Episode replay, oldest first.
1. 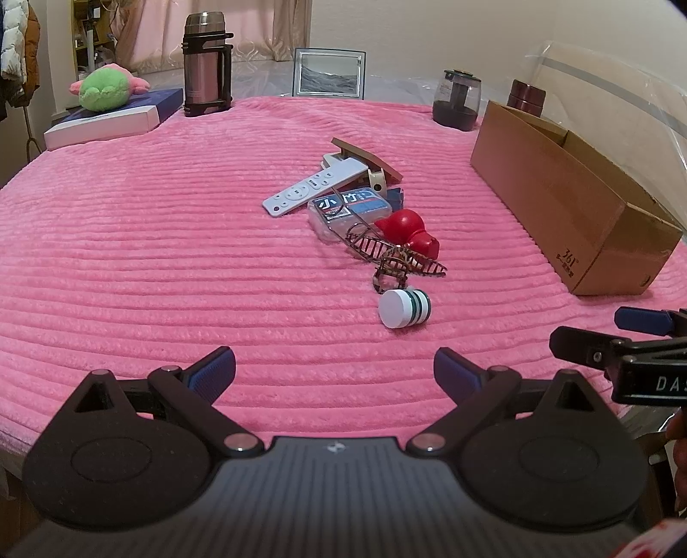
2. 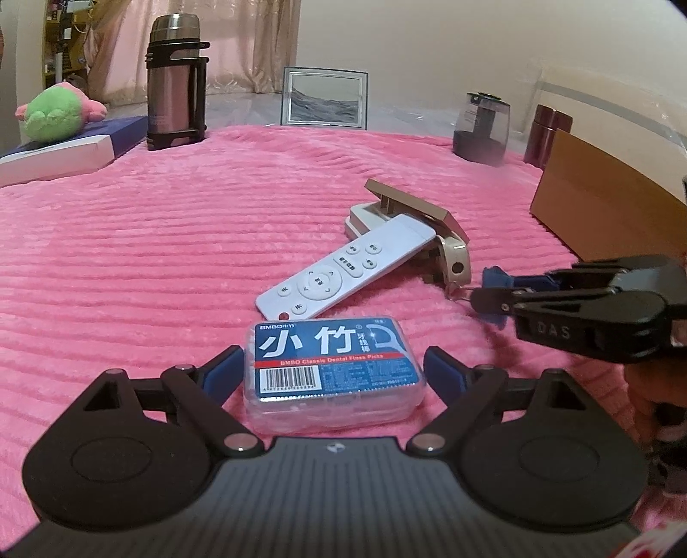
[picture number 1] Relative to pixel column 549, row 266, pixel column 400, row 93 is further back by 71 cm.
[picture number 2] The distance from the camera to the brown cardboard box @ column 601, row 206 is 26 cm.
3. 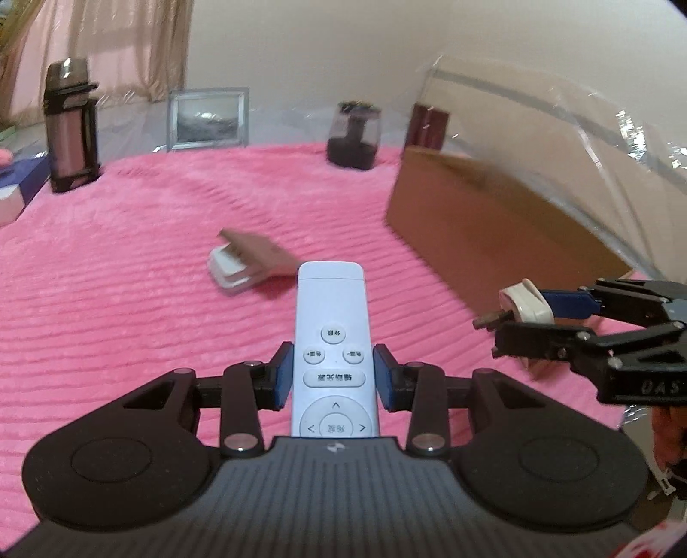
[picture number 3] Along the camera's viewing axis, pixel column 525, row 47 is 97 cm out.
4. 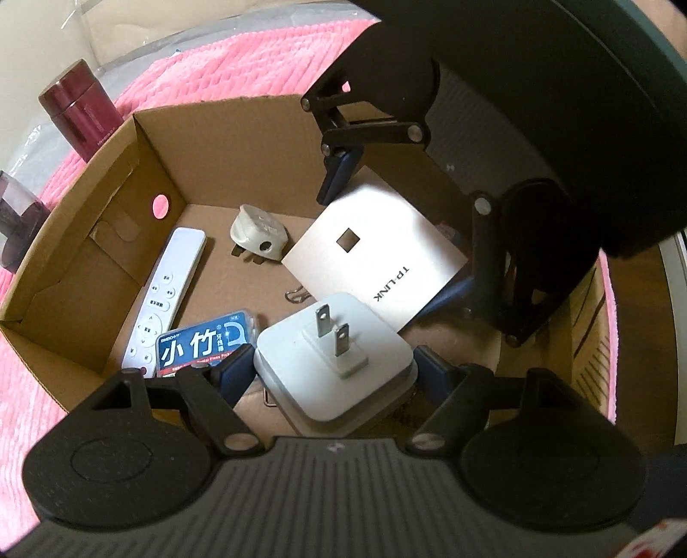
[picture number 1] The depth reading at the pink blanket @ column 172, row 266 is 30 cm.
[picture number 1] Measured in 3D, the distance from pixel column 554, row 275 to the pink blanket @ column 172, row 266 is 43 cm.
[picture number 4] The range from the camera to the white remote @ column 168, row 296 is 24 cm.
